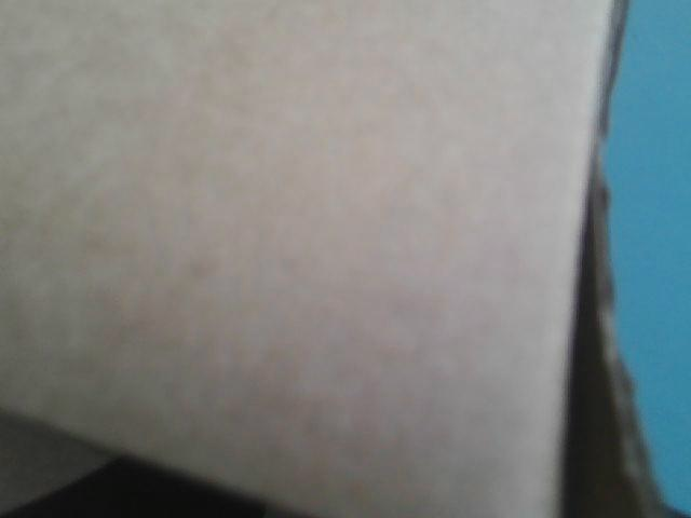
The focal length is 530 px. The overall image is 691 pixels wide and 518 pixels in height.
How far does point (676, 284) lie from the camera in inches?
9.38

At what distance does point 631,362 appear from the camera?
224 millimetres

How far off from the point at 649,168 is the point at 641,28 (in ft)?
0.299

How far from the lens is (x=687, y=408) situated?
216mm

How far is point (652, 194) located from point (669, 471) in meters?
0.123

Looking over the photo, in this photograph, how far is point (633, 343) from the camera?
227mm

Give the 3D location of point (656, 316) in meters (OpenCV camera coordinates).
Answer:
(0.135, 0.036, 0.232)

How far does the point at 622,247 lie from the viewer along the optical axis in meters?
0.245

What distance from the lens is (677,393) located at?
219mm

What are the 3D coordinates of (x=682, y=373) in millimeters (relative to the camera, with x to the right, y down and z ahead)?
(140, 58, 222)

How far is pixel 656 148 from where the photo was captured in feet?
0.876

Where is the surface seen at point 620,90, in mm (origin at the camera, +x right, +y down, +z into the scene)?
(144, -75, 282)

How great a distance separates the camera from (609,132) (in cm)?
27.1

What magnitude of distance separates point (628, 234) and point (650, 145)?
0.053 meters

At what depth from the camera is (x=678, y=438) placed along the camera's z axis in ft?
0.694
